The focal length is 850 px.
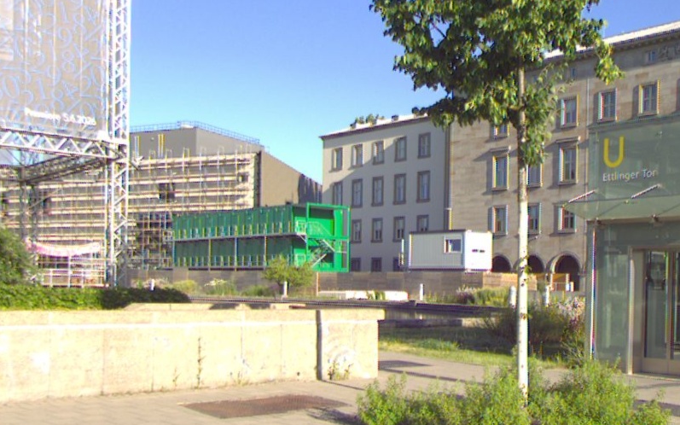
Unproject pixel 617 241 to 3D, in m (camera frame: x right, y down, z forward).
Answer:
(4.88, 0.49, 14.75)

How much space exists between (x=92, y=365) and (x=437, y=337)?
32.8ft

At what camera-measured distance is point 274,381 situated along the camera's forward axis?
10.7 m

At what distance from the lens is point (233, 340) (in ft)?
34.6

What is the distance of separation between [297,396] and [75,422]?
2.65 meters

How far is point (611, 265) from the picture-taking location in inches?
581

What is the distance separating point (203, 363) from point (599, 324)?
7830 millimetres

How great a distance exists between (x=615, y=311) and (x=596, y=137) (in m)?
3.02

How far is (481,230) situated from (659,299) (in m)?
48.5

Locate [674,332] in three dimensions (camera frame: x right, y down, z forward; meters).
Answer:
(6.22, 2.15, 15.40)

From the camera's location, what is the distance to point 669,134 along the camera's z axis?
14128 millimetres

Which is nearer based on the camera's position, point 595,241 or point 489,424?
point 489,424

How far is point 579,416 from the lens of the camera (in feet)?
24.1

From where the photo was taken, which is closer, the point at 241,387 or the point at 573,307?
the point at 241,387

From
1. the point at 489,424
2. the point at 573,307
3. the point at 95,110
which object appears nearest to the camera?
the point at 489,424

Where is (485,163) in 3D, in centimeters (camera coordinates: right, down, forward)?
(1307, -414, 7575)

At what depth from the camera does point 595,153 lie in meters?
15.2

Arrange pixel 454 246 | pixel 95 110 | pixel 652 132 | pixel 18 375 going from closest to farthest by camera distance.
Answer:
pixel 18 375, pixel 652 132, pixel 95 110, pixel 454 246

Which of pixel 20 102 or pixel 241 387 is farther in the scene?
pixel 20 102

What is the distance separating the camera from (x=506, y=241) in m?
73.4

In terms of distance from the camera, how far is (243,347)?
1061 cm

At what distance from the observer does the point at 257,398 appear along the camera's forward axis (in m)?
9.34

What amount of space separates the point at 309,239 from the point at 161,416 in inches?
2632
